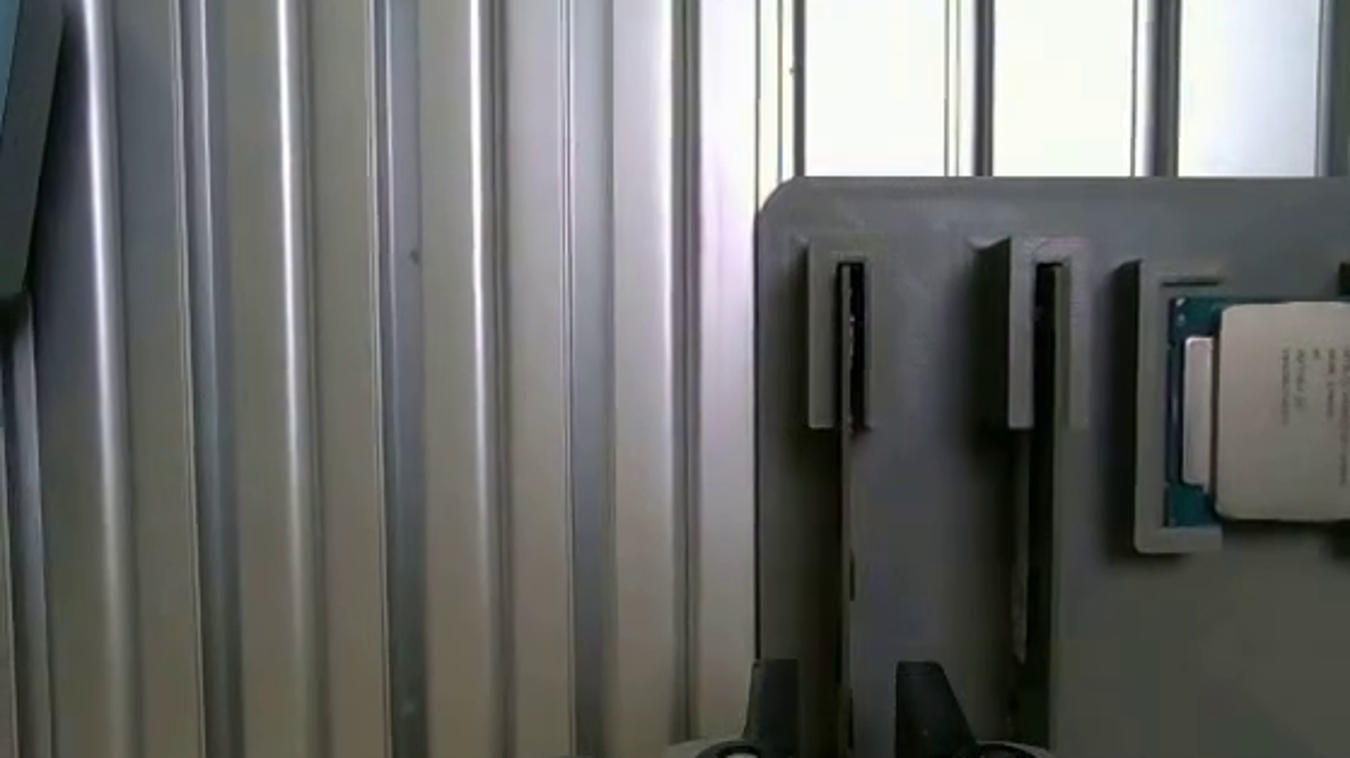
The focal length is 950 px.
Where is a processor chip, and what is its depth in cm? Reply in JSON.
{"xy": [1312, 414], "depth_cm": 18.1}
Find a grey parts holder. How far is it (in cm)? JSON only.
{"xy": [979, 529], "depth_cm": 19.6}
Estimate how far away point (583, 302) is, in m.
0.201
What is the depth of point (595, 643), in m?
0.204
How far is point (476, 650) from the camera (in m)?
0.203
